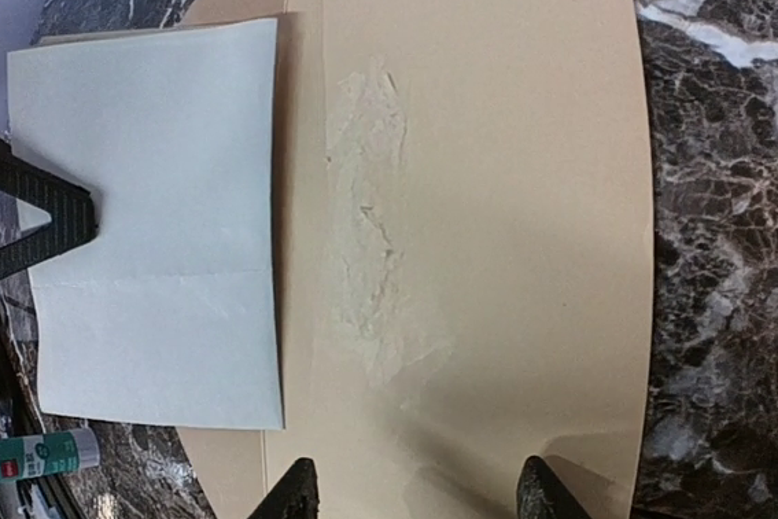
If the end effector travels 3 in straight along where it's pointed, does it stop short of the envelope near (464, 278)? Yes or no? no
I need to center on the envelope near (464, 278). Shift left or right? right
